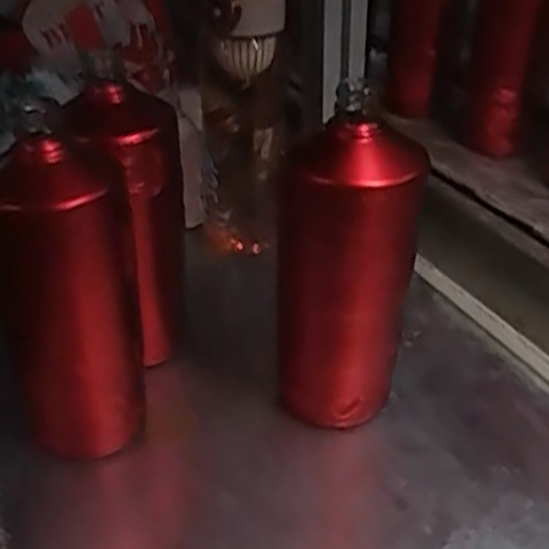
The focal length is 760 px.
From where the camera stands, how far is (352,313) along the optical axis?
1.563 feet

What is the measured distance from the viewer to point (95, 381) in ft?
1.657

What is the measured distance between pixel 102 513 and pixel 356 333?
0.636 feet

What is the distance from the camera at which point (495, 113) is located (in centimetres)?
87.1

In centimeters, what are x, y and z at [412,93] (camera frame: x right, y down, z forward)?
(18.8, -24.8, 107.9)

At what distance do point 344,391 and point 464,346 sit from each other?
0.139 meters

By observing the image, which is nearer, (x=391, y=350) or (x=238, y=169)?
(x=391, y=350)

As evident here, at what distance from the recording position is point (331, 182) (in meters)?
0.439

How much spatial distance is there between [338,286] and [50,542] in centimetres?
23.1

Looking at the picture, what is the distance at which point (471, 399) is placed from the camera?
1.782 feet

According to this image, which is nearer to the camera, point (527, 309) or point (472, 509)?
point (472, 509)

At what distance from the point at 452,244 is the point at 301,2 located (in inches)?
10.71

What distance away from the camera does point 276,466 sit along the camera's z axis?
0.485 m

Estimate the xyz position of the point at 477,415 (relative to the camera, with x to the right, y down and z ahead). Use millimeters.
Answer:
(139, 97, 527)

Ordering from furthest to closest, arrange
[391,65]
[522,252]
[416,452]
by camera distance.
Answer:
1. [391,65]
2. [522,252]
3. [416,452]

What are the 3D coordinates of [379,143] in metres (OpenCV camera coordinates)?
(0.060, -0.074, 0.445)

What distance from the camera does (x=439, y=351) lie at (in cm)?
59.8

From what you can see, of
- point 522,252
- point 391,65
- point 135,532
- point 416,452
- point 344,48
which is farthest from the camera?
point 391,65

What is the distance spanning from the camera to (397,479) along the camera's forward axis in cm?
47.5

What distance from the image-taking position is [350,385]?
503mm

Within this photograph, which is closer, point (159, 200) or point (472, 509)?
point (472, 509)

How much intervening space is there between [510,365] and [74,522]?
336mm

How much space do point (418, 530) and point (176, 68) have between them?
0.949 m
